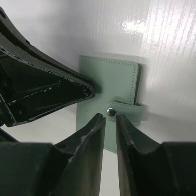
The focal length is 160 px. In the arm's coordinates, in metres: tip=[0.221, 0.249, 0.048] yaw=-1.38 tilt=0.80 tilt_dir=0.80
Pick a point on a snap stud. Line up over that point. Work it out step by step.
Snap stud: pixel (112, 111)
Going straight down, the gripper lands at: (122, 109)
Gap right in the image ≈ -0.011 m
Gap up in the image ≈ -0.003 m
Image right, in the arm's axes = (cos(yaw), sin(yaw)) = (cos(-1.38), sin(-1.38)) = (0.190, -0.982)
Image up, in the arm's axes = (-sin(yaw), cos(yaw)) = (0.982, 0.190)
Move = gap right · image right + gap up · image up = -0.011 · (0.190, -0.982) + (-0.003) · (0.982, 0.190) = (-0.005, 0.010) m
New position = tip + move = (0.221, 0.249) + (-0.005, 0.010) = (0.216, 0.259) m
Length of the move = √((-0.005)² + 0.010²) = 0.011 m
Lined up already (within 0.02 m)? 0.011 < 0.02, so yes
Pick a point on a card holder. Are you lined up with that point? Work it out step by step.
Card holder: pixel (110, 78)
Going straight down, the gripper lands at: (122, 109)
Gap right in the image ≈ -0.017 m
Gap up in the image ≈ 0.032 m
Image right, in the arm's axes = (cos(yaw), sin(yaw)) = (cos(-1.38), sin(-1.38)) = (0.190, -0.982)
Image up, in the arm's axes = (-sin(yaw), cos(yaw)) = (0.982, 0.190)
Move = gap right · image right + gap up · image up = -0.017 · (0.190, -0.982) + 0.032 · (0.982, 0.190) = (0.028, 0.023) m
New position = tip + move = (0.221, 0.249) + (0.028, 0.023) = (0.249, 0.272) m
Length of the move = √(0.028² + 0.023²) = 0.036 m
Lined up (within 0.02 m)? 0.036 ≥ 0.02, so no
